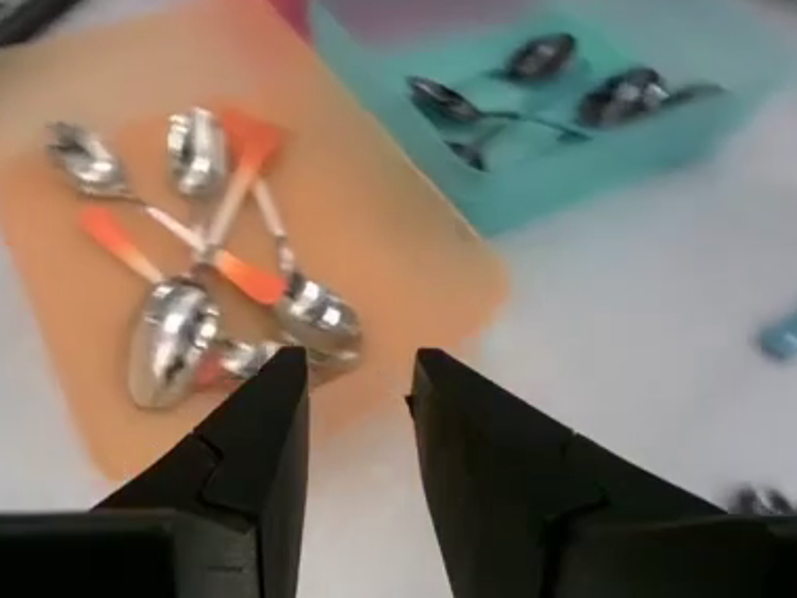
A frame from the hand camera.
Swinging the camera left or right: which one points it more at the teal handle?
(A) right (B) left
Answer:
A
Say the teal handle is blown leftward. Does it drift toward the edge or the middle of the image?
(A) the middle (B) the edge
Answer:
A
